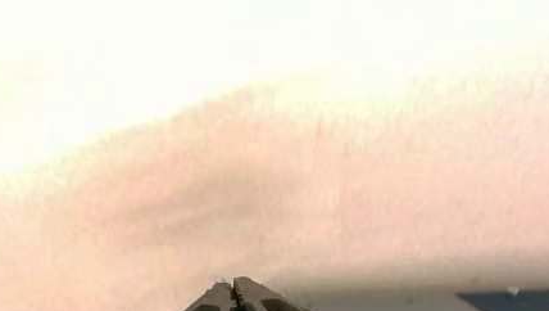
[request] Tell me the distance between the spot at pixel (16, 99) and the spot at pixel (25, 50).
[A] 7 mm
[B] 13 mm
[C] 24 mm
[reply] C
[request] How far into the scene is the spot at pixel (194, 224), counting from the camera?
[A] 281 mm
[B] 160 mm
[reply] A
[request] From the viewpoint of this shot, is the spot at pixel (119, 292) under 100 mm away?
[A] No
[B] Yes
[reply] A
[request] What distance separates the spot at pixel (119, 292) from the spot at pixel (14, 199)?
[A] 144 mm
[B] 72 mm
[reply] B
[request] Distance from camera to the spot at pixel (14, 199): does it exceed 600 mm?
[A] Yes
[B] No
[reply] B
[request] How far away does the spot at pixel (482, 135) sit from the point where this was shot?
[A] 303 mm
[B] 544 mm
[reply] A
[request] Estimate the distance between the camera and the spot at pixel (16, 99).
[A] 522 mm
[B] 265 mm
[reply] B
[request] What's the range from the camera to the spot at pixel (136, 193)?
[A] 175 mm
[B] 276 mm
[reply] B
